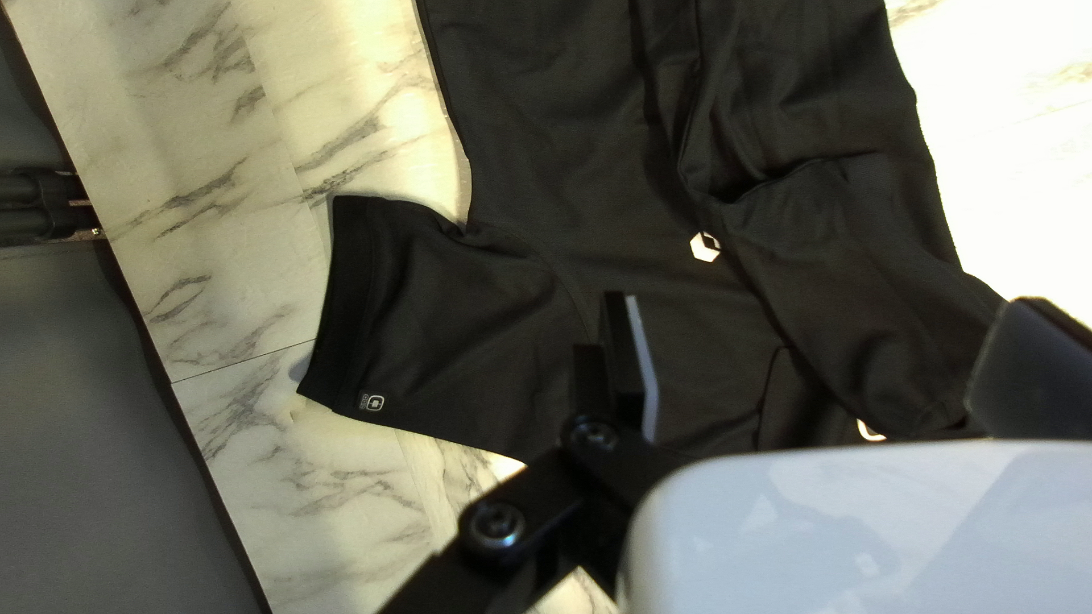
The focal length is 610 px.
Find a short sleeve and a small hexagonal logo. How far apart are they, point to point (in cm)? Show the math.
Short sleeve: at (454, 330), depth ≈ 44.3 cm
Small hexagonal logo: at (706, 248), depth ≈ 41.8 cm
Offset in the image plane ≈ 18.4 cm
Depth offset = 44.3 - 41.8 = 2.5 cm
Total distance = sqrt(offset in the image plane^2 + depth offset^2) = sqrt(18.4^2 + 2.5^2) = 18.6 cm
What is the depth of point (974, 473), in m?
0.07
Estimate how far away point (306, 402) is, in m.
0.47
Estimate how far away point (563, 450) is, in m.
0.10
